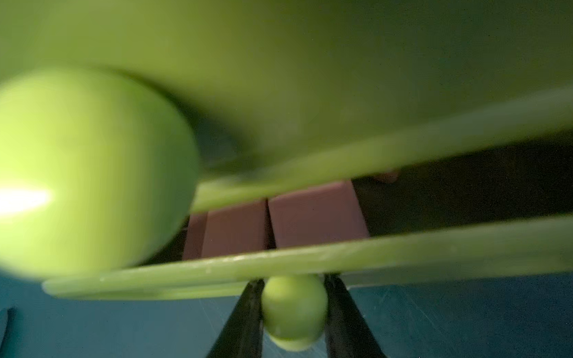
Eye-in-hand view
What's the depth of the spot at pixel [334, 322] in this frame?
7.5 cm or so.
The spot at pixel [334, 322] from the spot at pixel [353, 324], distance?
Around 0.7 cm, point to point.
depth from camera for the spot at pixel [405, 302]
About 16.3 cm.
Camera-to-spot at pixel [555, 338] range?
Estimated at 13.2 cm.
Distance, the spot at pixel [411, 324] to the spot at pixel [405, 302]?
Approximately 1.2 cm.
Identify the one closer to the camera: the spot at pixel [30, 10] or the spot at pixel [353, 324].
The spot at pixel [30, 10], it seems.
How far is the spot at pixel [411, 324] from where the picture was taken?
Close to 15.7 cm.
